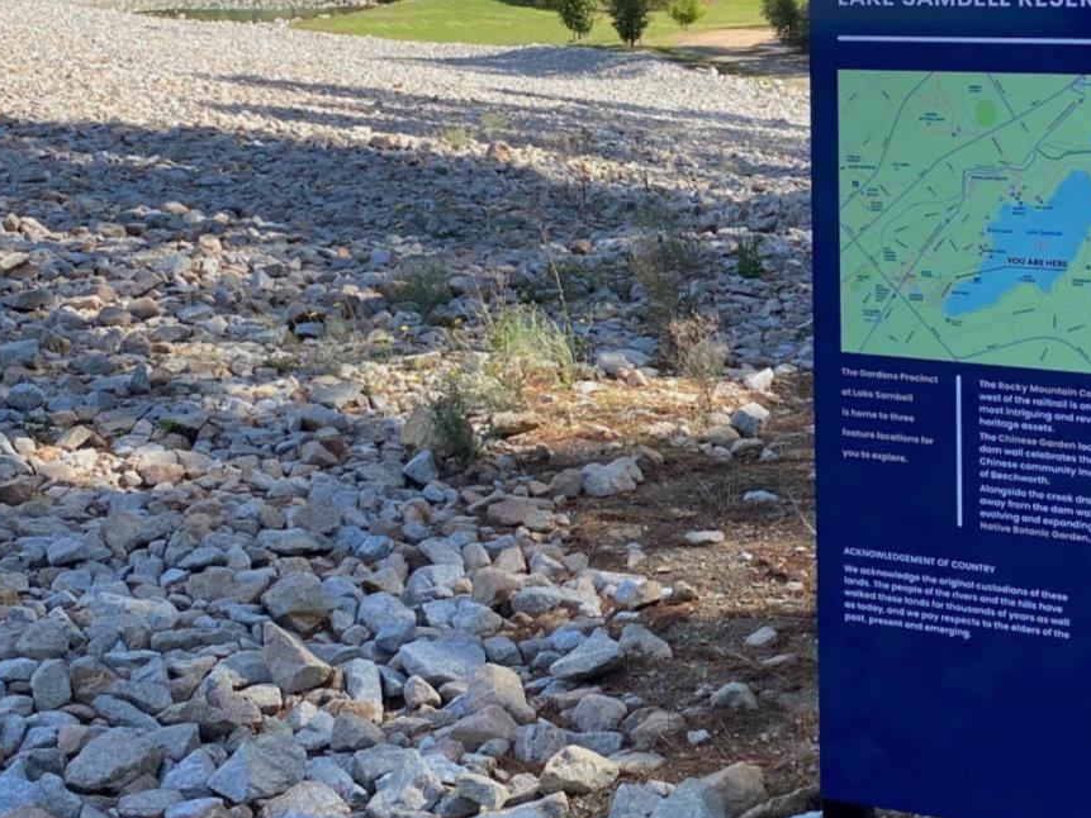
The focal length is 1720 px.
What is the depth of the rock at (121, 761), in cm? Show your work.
Endpoints: (65, 768), (165, 754)
Actual span ≈ 19.3 cm
Apparent span = √((165 - 65)² + (768 - 754)²) = 101 px
Distance from the camera = focal length · actual span / apparent span = 1720 · 19.3 / 101 = 328.7 cm
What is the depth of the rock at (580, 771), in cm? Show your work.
Endpoints: (540, 772), (620, 772)
Actual span ≈ 15.2 cm
Apparent span = 620 - 540 = 80 px
Distance from the camera = focal length · actual span / apparent span = 1720 · 15.2 / 80 = 326.8 cm
